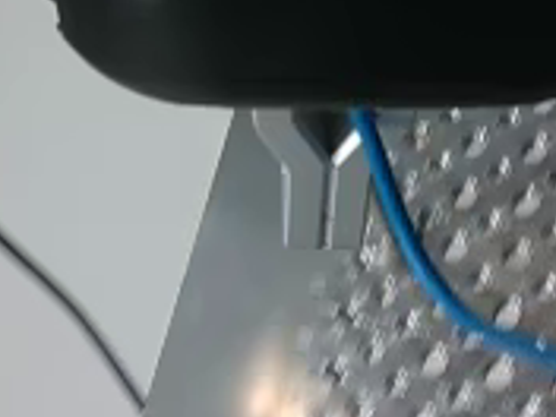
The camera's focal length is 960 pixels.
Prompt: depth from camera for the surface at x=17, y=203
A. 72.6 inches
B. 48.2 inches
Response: B

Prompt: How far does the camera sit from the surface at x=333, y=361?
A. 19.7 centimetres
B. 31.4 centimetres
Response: B

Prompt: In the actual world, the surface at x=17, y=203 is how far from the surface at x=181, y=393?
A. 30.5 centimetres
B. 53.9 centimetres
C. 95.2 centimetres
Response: C

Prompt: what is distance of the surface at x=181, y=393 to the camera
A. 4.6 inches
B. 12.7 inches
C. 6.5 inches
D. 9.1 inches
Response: B

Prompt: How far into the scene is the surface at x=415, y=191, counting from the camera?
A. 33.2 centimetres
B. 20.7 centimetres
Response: A

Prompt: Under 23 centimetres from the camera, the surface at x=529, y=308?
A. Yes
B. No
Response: B

